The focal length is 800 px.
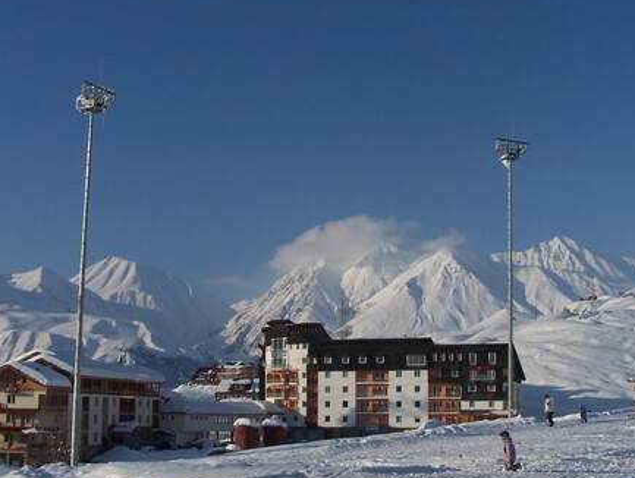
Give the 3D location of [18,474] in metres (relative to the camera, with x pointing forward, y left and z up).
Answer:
(19.13, 7.26, -5.71)

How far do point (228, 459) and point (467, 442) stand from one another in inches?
358

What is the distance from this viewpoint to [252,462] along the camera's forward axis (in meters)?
22.8

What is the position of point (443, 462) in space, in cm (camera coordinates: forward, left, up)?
(2106, -335, -594)

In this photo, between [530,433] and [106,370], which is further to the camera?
[106,370]

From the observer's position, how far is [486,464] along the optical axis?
20.4 m

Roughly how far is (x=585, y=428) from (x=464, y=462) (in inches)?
576

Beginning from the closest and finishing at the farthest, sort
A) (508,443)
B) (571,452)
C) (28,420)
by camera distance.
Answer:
(508,443) → (571,452) → (28,420)

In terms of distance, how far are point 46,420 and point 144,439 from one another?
512 inches

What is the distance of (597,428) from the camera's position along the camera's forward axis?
32.6 m

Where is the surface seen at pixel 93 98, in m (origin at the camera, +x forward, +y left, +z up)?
(35.23, 9.91, 6.17)

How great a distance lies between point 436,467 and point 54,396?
55.8 m

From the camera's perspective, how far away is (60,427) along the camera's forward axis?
67743mm

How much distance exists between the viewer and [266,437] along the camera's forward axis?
49.6m

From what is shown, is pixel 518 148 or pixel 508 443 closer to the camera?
pixel 508 443

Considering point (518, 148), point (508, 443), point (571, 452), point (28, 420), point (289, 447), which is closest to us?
point (508, 443)

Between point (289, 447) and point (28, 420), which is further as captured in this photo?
point (28, 420)

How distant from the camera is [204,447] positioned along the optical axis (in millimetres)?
74176

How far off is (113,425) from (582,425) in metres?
51.8

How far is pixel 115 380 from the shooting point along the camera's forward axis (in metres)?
77.3

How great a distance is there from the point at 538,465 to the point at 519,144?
3352 cm

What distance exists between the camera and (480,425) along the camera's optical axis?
38764 millimetres

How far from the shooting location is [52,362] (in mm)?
74258
